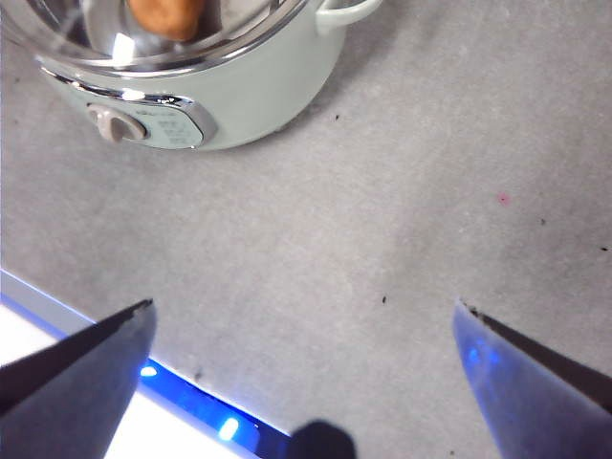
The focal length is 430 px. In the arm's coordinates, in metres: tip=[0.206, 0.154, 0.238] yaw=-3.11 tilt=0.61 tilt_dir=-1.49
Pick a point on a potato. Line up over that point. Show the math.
Potato: at (167, 14)
Going straight down, the gripper lands at: (319, 325)
Gap right in the image ≈ -0.105 m
Gap up in the image ≈ 0.204 m
Image right, in the arm's axes = (cos(yaw), sin(yaw)) = (cos(-3.11), sin(-3.11)) = (-1.000, -0.032)
Image up, in the arm's axes = (-sin(yaw), cos(yaw)) = (0.032, -1.000)
Move = gap right × image right + gap up × image up = -0.105 × (-1.000, -0.032) + 0.204 × (0.032, -1.000) = (0.112, -0.201) m
Goal = tip + move = (0.206, 0.154) + (0.112, -0.201) = (0.318, -0.047) m
Distance to move = √(0.112² + (-0.201)²) = 0.230 m
Lined up already (within 0.02 m)? 0.230 ≥ 0.02, so no
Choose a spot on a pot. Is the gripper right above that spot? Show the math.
Pot: at (259, 96)
Going straight down, the gripper lands at: (319, 325)
Gap right in the image ≈ -0.043 m
Gap up in the image ≈ 0.154 m
Image right, in the arm's axes = (cos(yaw), sin(yaw)) = (cos(-3.11), sin(-3.11)) = (-1.000, -0.032)
Image up, in the arm's axes = (-sin(yaw), cos(yaw)) = (0.032, -1.000)
Move = gap right × image right + gap up × image up = -0.043 × (-1.000, -0.032) + 0.154 × (0.032, -1.000) = (0.048, -0.153) m
Goal = tip + move = (0.206, 0.154) + (0.048, -0.153) = (0.254, 0.001) m
Distance to move = √(0.048² + (-0.153)²) = 0.160 m
Lined up (within 0.02 m)? 0.160 ≥ 0.02, so no
